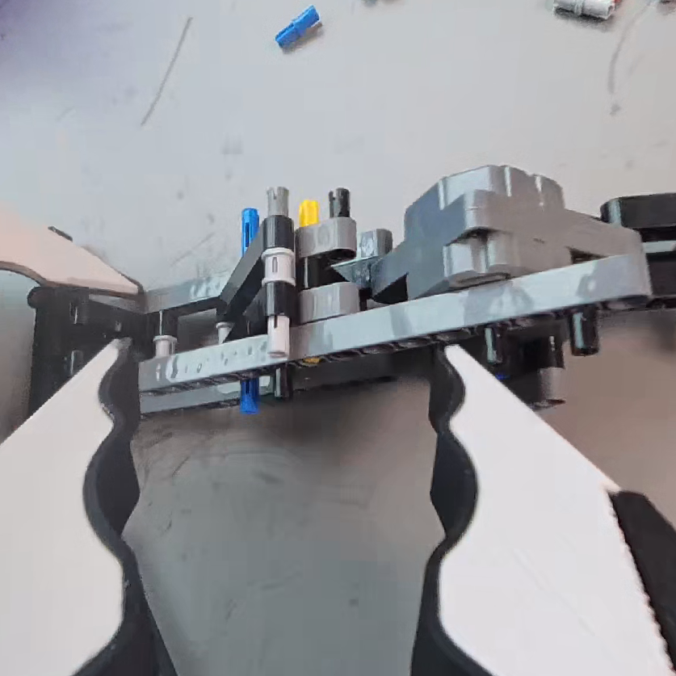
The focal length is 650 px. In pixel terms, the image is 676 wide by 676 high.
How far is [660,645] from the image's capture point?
70 millimetres

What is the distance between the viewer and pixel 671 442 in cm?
15.8

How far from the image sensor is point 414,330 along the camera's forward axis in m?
0.135

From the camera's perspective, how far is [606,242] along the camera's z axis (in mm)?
141

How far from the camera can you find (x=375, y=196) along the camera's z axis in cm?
20.4
